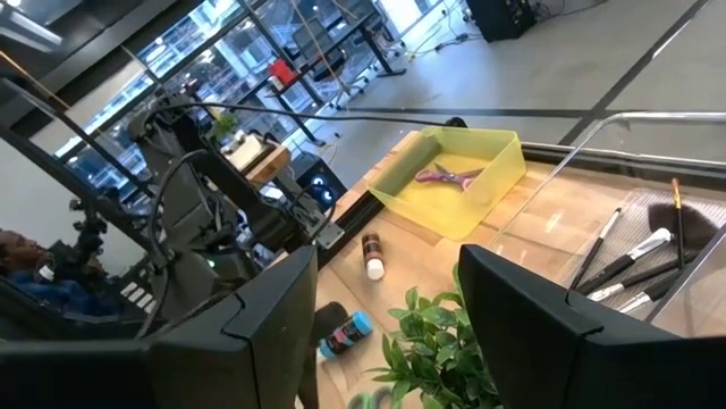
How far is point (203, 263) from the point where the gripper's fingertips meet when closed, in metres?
0.277

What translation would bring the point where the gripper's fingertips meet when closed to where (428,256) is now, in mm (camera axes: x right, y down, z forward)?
(95, 66, 468)

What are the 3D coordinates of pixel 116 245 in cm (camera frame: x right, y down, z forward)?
(-113.2, 20.6, 170.5)

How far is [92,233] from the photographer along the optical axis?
1669 mm

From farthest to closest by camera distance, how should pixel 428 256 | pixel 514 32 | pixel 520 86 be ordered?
1. pixel 514 32
2. pixel 520 86
3. pixel 428 256

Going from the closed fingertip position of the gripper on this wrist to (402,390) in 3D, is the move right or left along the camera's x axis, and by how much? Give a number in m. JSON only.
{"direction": "right", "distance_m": 0.023}

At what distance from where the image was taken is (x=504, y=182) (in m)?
0.563

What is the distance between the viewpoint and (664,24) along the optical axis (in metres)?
2.129

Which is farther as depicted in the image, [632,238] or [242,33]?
[242,33]

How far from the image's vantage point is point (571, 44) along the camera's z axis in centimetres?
260.1

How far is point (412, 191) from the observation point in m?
0.742

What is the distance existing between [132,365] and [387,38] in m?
5.282

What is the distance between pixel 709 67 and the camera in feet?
5.522

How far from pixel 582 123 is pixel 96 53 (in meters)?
4.573

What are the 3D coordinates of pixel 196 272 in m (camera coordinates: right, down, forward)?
(-0.148, 0.064, 0.333)

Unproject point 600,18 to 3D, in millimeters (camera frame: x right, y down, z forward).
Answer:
(1718, -1305, 2625)

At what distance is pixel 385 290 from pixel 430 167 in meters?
0.297

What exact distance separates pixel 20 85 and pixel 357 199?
14.375 ft

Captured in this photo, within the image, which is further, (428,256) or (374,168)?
(374,168)

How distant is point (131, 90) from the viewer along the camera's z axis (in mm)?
4082

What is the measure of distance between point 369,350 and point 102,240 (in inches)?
66.23

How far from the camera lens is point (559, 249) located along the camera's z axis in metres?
0.445

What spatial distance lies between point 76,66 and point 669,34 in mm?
5030

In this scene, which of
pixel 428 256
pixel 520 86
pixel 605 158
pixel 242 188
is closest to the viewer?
pixel 605 158

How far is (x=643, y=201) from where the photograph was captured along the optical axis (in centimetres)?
42.0

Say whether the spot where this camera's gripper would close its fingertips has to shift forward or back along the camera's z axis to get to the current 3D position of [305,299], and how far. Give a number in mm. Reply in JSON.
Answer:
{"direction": "back", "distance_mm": 18}
